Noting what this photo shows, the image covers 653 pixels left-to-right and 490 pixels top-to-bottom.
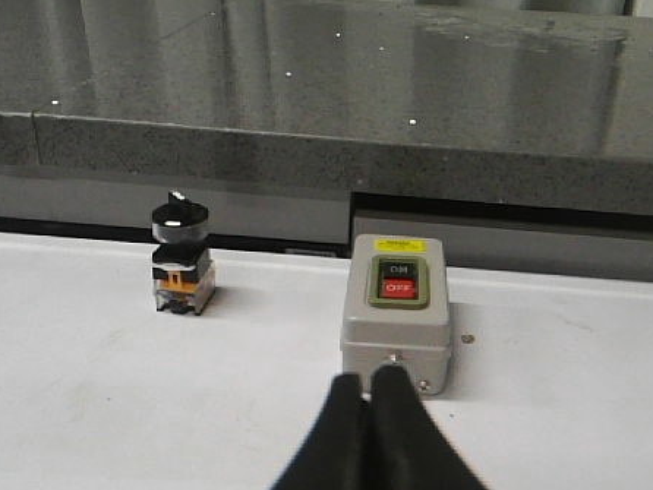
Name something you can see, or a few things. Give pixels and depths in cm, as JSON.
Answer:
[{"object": "grey switch box", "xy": [397, 313], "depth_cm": 38.2}]

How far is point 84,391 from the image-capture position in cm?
39.7

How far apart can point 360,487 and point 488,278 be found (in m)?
0.449

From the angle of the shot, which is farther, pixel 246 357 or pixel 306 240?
pixel 306 240

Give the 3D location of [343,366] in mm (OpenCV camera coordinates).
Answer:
(9, 66, 392)

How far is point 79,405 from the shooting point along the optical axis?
0.387 meters

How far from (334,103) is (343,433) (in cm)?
49.3

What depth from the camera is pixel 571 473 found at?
349mm

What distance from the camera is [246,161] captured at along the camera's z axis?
0.502 meters

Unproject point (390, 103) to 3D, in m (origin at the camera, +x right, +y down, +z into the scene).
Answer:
(0.051, -0.113, 0.571)

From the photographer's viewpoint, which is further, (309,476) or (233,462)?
(233,462)

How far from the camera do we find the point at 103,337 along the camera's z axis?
1.448 feet

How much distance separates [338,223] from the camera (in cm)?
53.2

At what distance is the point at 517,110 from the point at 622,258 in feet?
0.462

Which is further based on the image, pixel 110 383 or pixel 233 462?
pixel 110 383

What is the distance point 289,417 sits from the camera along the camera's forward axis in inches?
15.04

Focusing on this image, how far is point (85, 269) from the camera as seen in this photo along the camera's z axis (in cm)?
51.2

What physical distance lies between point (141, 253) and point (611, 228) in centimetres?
33.9
